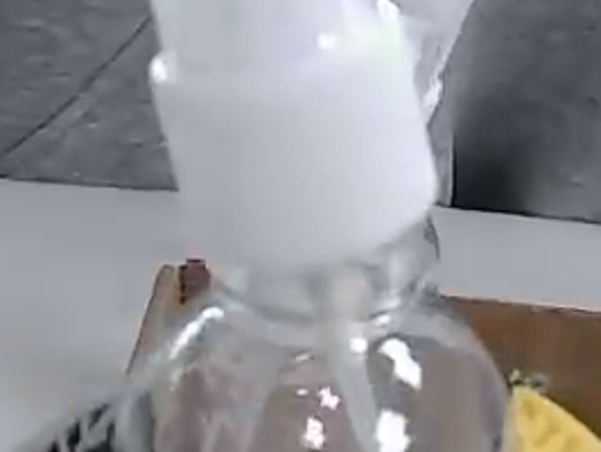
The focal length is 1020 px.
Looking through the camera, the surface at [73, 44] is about 0.34m away.
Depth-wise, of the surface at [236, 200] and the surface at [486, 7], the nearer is the surface at [236, 200].
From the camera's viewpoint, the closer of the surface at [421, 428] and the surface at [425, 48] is the surface at [421, 428].
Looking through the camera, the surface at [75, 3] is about 0.33m away.
